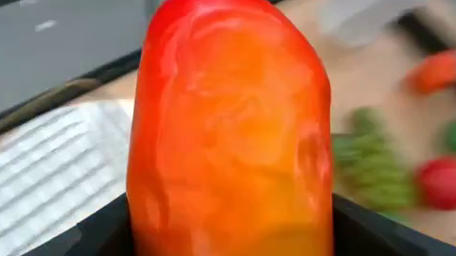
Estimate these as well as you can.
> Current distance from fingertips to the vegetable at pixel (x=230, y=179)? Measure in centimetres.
I estimate 4.1 cm.
